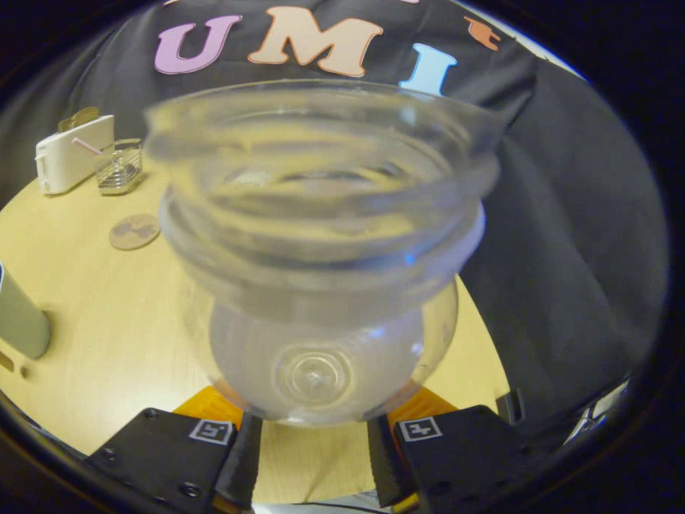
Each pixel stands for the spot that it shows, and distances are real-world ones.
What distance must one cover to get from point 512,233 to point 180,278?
91.3cm

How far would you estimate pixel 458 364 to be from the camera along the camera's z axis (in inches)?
11.29

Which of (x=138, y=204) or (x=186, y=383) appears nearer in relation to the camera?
(x=186, y=383)

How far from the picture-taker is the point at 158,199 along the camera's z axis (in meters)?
0.343

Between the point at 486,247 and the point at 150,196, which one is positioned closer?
the point at 150,196

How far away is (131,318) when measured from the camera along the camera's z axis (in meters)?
0.193

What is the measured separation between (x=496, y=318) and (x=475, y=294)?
0.446ft

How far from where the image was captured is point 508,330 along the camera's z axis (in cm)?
68.1

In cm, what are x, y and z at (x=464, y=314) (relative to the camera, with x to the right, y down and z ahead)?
(20.6, 10.5, 36.1)

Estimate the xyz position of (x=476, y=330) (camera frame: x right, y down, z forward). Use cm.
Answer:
(22.5, 13.4, 34.3)

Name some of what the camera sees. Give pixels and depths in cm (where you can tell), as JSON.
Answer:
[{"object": "table", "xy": [133, 342], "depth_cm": 17.6}, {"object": "clear bottle", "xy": [320, 290]}, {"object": "cup", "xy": [10, 312]}]

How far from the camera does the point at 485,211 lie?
781 mm

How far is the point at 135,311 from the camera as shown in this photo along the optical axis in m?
0.201

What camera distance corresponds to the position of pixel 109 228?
0.260m

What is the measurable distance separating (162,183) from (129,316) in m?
0.339

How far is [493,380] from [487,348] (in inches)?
2.46

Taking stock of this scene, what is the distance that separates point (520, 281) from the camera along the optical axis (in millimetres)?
660

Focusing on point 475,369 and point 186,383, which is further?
point 475,369
